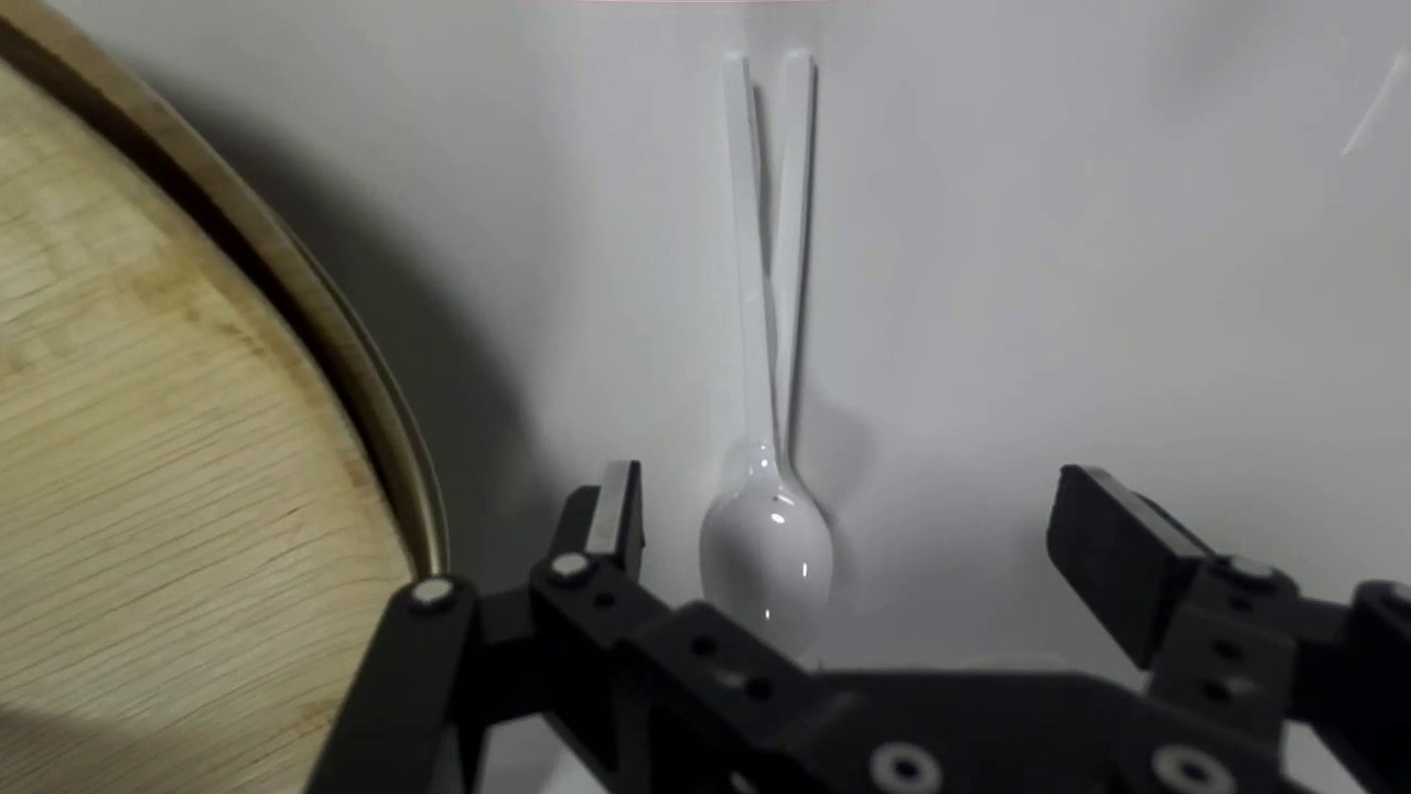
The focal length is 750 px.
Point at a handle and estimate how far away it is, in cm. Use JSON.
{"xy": [790, 240], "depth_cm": 19.4}
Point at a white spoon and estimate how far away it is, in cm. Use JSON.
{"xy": [766, 544], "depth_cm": 23.3}
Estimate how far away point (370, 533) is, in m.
0.16
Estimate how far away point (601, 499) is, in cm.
13.8
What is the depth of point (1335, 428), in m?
0.22
